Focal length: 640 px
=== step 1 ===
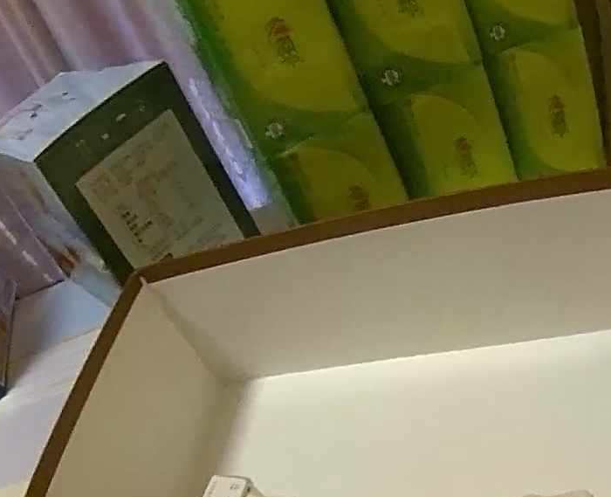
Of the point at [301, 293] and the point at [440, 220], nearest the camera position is the point at [440, 220].
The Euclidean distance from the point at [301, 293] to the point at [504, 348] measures 13 centimetres.
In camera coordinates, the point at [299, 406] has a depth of 43 centimetres.
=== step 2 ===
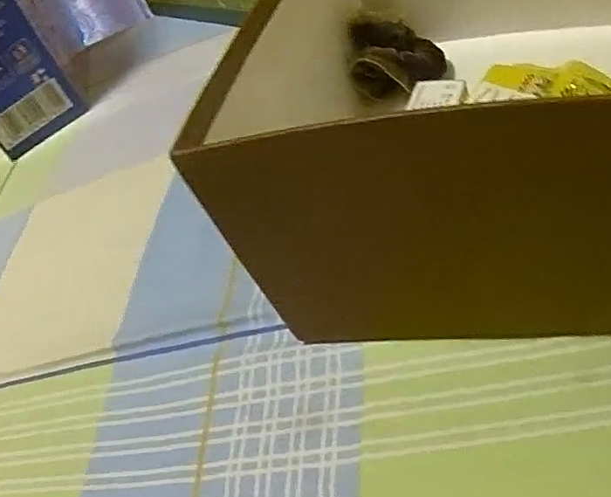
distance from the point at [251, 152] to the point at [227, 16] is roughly 41 centimetres
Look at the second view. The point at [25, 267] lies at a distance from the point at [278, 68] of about 26 centimetres.
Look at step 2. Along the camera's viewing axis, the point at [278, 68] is 30 centimetres out.
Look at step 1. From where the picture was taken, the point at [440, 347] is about 41 centimetres away.
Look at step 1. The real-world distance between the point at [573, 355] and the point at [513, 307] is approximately 5 centimetres.
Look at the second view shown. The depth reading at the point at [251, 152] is 21 centimetres.
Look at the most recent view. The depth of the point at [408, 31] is 39 centimetres.
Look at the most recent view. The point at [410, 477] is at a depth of 24 centimetres.
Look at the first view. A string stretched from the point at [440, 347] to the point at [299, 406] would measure 10 centimetres.
